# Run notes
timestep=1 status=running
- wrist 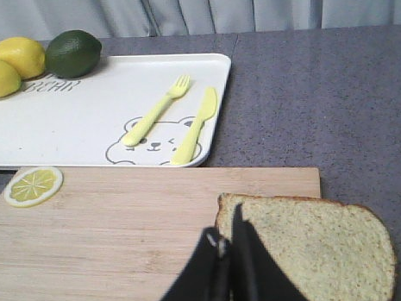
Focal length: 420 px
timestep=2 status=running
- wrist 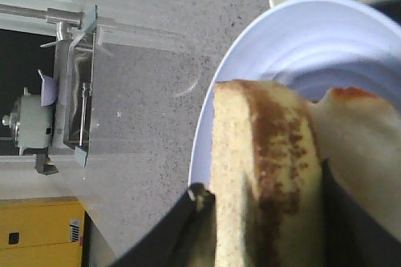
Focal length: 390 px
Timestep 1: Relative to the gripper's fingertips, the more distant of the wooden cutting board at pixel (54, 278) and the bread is the wooden cutting board.
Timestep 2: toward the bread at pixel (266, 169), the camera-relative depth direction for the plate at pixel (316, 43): closer
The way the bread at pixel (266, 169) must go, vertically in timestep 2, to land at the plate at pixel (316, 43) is up.
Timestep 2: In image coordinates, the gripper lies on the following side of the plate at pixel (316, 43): left.
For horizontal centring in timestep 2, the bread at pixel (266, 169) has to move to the left.
